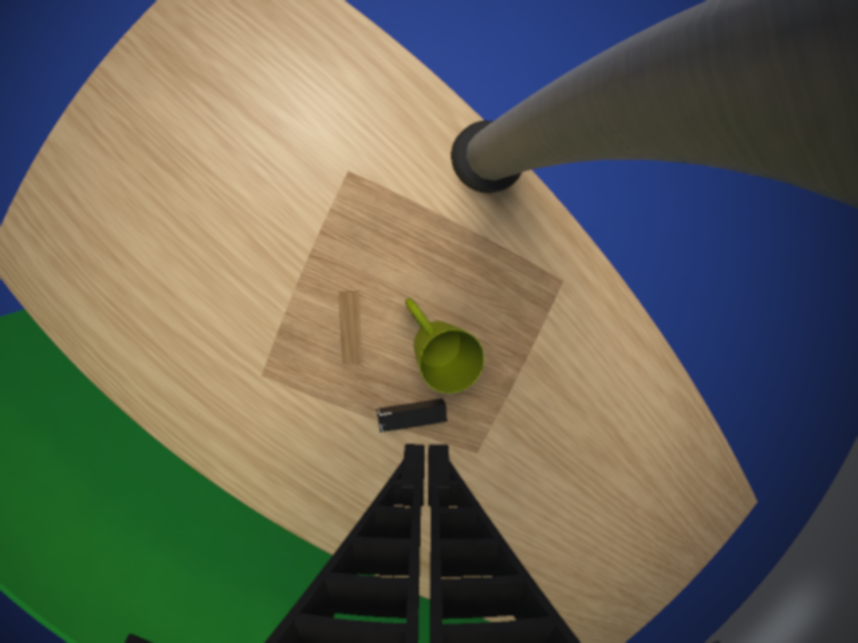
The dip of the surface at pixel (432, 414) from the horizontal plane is 1 deg.
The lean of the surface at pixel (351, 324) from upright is 90 deg.
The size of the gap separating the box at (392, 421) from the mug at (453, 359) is 4.1cm.
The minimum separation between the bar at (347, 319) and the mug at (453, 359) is 5.5cm.
